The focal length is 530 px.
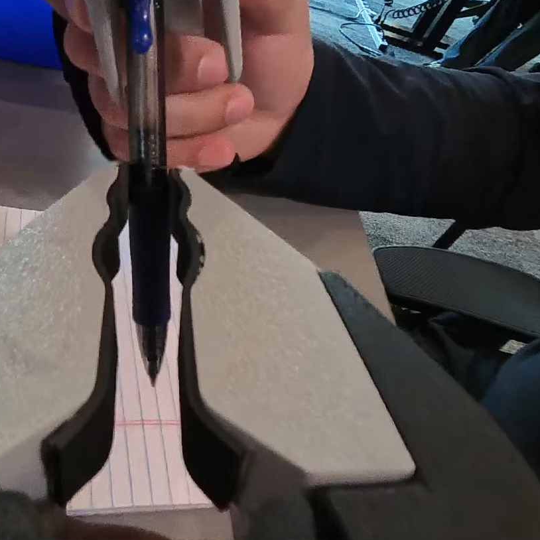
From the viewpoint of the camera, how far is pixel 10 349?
7.4 cm

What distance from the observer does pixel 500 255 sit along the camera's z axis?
77.42 inches

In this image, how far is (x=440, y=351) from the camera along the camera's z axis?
1.752ft

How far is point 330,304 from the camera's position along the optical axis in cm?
9.4

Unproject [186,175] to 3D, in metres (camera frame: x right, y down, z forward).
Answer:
(-0.021, -0.022, 0.122)

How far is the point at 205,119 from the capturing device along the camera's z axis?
19.2 centimetres

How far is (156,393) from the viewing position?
199 mm

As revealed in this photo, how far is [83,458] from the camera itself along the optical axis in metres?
0.07

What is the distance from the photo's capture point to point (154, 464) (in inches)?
7.14

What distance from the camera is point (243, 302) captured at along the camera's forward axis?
0.09 meters
